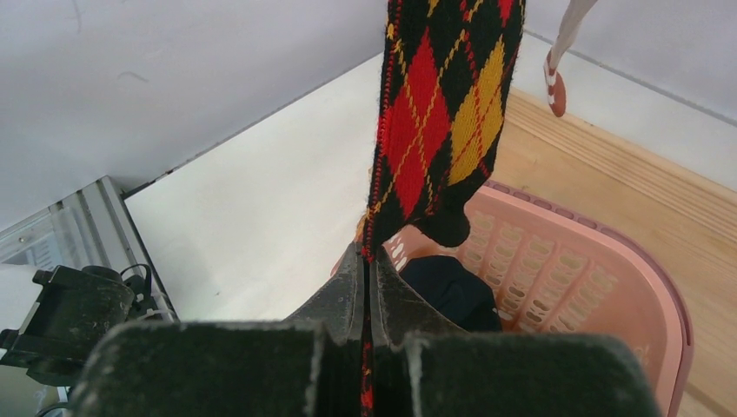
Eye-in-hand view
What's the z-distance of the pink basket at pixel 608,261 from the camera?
23.8 cm
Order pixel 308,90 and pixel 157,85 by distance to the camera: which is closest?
pixel 157,85
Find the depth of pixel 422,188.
12.8 cm
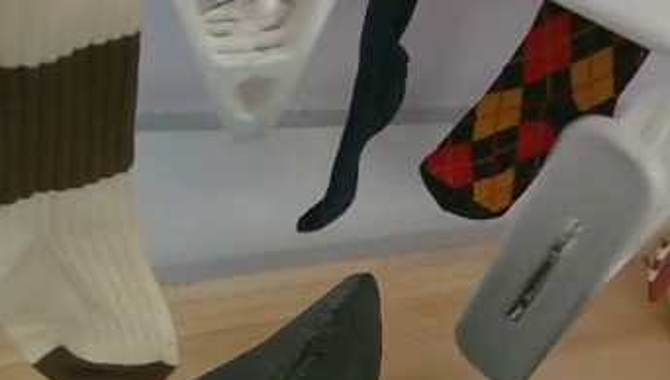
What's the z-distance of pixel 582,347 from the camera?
67.8 cm
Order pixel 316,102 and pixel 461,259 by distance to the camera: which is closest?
pixel 461,259
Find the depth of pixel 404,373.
64.3 cm
